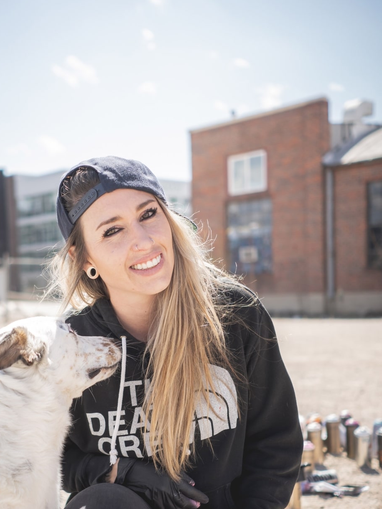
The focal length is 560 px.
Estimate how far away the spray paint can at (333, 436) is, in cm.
509.0
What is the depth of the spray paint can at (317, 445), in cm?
480.5
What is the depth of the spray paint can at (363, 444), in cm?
483.6
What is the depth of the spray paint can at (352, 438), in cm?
493.0
